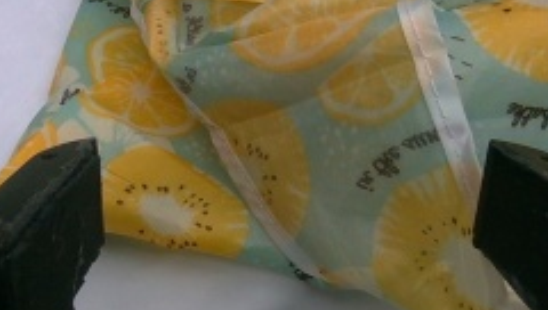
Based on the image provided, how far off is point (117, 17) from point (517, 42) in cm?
14.9

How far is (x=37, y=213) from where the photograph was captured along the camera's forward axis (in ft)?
0.231

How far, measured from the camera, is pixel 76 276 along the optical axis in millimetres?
82

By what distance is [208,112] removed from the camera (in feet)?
0.487

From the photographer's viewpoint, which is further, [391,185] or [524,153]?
[391,185]

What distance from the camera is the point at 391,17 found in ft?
0.382

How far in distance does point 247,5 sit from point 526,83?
81 mm

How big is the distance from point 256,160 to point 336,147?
2.8cm

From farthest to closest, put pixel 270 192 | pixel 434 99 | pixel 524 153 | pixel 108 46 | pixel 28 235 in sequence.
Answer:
pixel 108 46
pixel 270 192
pixel 434 99
pixel 524 153
pixel 28 235

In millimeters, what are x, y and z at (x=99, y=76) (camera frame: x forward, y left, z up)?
(176, 64, 29)

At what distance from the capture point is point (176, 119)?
6.86 inches

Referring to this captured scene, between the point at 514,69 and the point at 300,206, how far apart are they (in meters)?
0.063

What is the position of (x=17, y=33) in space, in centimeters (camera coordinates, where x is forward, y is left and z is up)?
(20.1, 10.8, 5.1)

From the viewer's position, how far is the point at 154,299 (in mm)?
154

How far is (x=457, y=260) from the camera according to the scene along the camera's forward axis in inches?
4.54

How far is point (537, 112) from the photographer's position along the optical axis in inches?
4.99

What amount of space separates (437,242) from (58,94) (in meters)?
0.131

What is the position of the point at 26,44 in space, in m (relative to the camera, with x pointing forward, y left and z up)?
(0.198, 0.103, 0.046)

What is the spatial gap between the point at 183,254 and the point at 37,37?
114 millimetres

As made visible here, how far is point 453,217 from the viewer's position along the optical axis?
4.48 inches

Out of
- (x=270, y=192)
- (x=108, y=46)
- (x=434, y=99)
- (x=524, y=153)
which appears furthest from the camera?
(x=108, y=46)

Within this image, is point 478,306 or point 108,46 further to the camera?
point 108,46
